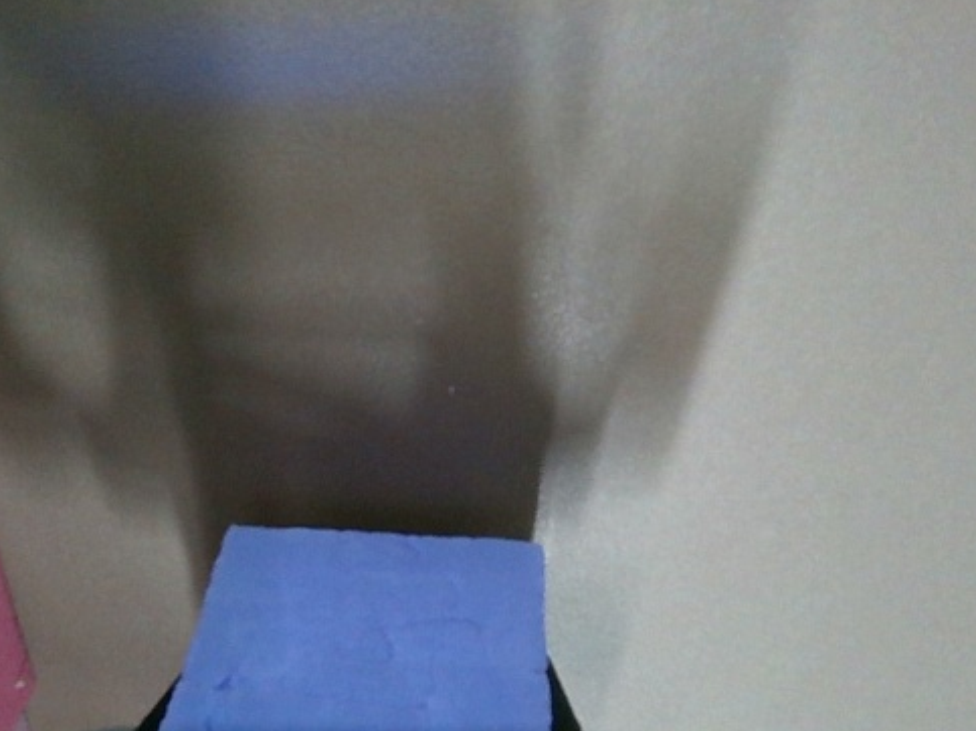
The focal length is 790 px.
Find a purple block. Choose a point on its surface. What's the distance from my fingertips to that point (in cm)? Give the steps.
Where the fingertips would meet: at (373, 714), depth ≈ 16.4 cm
Purple block: at (364, 681), depth ≈ 12.3 cm
Forward = object depth − fingertip depth = 12.3 − 16.4 = -4.1 cm
Right of the fingertips ≈ 0.1 cm
Down from the fingertips ≈ -2.1 cm
Distance = √(forward² + right² + down²) = √((-4.1)² + 0.1² + (-2.1)²) = 4.6 cm
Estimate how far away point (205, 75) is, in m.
0.11
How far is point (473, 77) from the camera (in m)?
0.11
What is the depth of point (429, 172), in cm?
11.9
